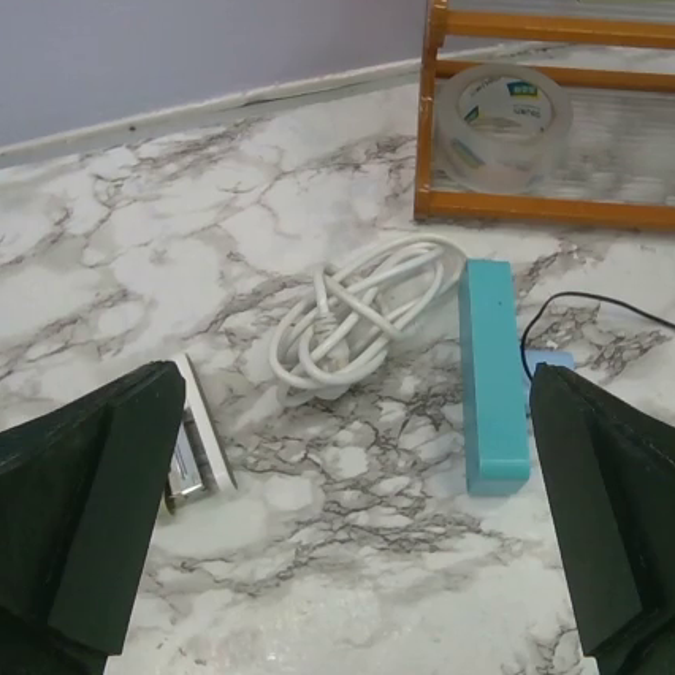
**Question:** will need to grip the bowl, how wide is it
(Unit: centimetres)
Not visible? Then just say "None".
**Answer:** None

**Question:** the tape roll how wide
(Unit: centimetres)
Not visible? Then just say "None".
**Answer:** ~10.6 cm

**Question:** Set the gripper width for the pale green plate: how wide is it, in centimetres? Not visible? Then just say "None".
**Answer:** None

